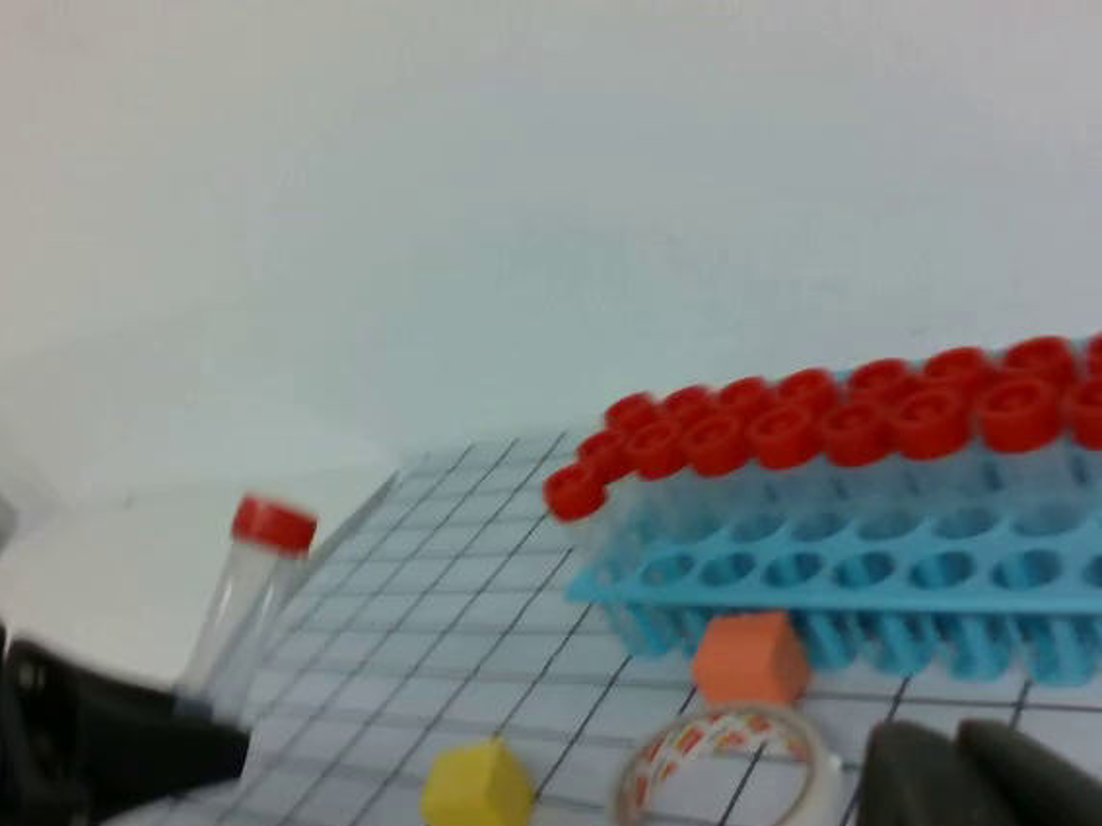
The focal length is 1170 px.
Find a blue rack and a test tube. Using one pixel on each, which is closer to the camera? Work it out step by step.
Blue rack: pixel (978, 591), depth ≈ 40.5 cm
Test tube: pixel (784, 438), depth ≈ 44.6 cm
Depths: 40.5 < 44.6
Closer to the camera: blue rack
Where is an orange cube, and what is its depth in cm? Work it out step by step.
Pixel: (749, 659)
Edge pixels: (696, 658), (805, 658)
Span in pixels = 805 - 696 = 109 px
Real span ≈ 4.3 cm
Depth = focal length · real span / span in pixels = 1170 · 4.3 / 109 = 46.2 cm
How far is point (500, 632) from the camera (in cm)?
64.6
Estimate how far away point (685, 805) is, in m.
0.450
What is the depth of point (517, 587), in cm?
68.3
